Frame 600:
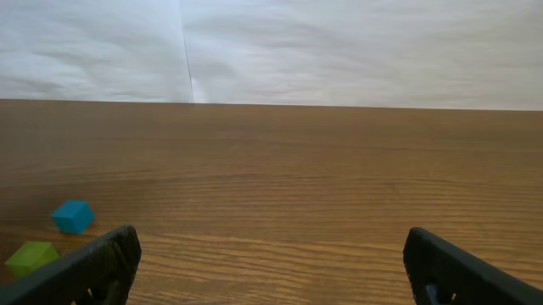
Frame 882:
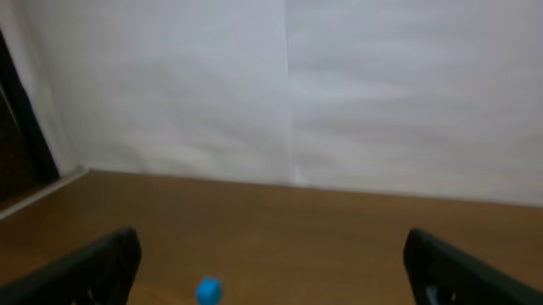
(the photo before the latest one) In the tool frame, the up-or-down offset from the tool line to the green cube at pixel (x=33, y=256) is 13.5 centimeters down.
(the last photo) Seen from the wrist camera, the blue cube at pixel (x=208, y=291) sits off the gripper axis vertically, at 29.3 centimeters down.
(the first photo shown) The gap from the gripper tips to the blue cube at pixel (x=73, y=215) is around 31.0 centimeters.
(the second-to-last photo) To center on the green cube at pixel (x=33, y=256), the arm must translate left.
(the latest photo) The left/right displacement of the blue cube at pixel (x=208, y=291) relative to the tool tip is 9.4 centimeters left.
